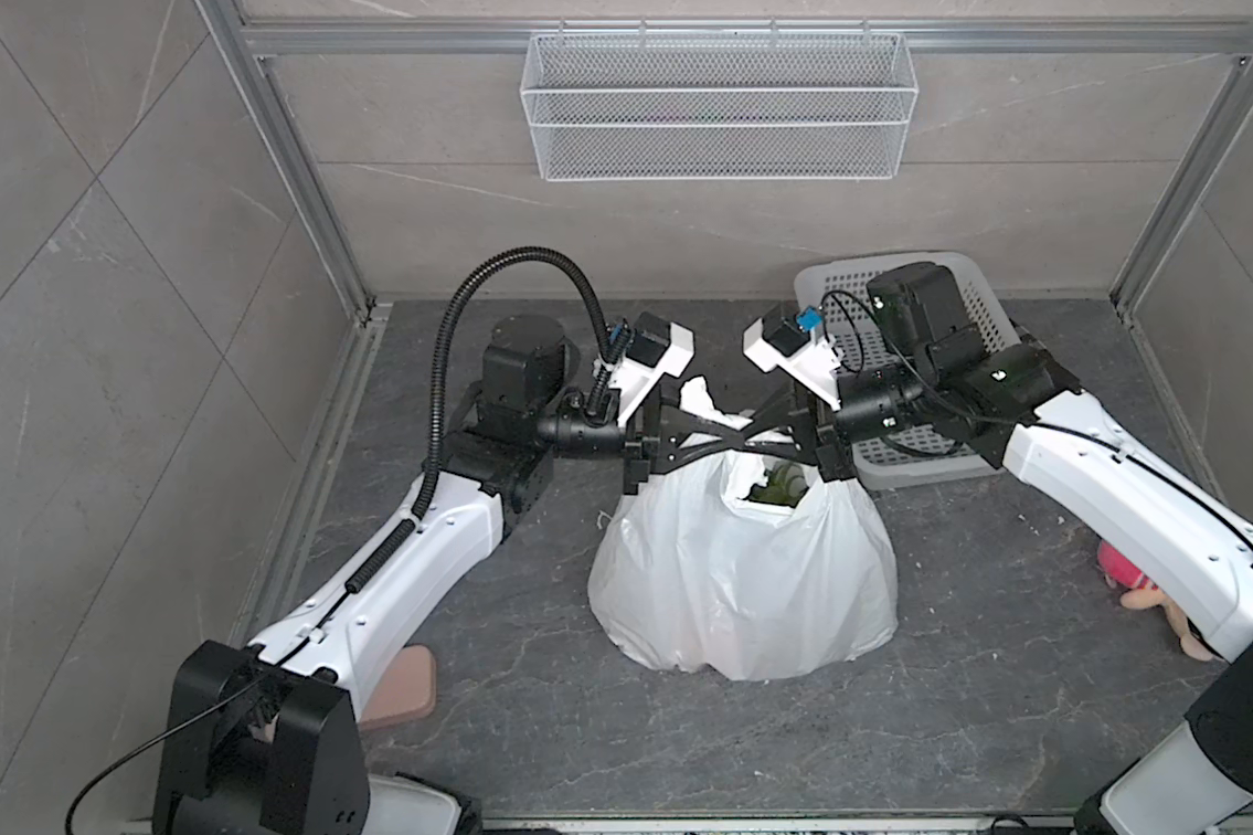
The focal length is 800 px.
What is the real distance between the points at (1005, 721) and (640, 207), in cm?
78.2
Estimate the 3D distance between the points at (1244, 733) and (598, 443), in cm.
47.0
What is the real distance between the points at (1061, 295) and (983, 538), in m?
0.482
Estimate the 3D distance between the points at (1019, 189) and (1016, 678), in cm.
63.8
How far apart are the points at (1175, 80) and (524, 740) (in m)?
1.082
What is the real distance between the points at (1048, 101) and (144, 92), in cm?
102.3
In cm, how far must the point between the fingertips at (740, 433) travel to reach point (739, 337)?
9.9
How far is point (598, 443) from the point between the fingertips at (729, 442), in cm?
11.7
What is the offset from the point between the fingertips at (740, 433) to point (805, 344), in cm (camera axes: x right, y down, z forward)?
4.7, -7.6, -7.6
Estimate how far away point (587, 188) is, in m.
1.108
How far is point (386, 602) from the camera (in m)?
0.485
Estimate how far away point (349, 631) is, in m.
0.462
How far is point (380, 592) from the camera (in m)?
0.489
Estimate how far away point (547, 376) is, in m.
0.634
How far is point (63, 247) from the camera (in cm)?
70.1
